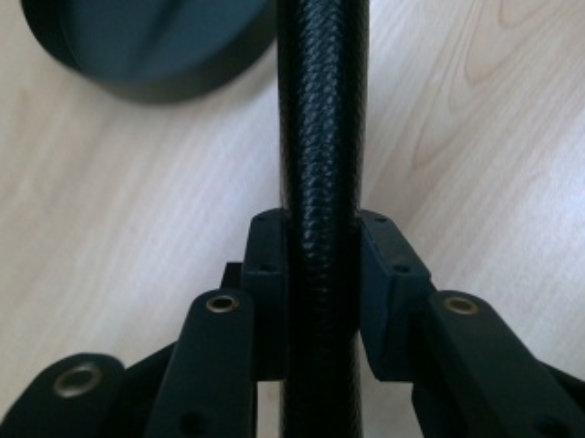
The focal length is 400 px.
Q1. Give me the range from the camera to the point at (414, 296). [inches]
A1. roughly 3.0 inches

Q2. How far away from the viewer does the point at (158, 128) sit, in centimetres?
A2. roughly 21.7 centimetres

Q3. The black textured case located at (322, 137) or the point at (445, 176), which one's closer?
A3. the black textured case located at (322, 137)

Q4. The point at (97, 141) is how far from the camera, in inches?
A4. roughly 8.8 inches

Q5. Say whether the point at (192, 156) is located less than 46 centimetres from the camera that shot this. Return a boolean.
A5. true

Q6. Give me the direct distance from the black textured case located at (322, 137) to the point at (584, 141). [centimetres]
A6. roughly 14.5 centimetres

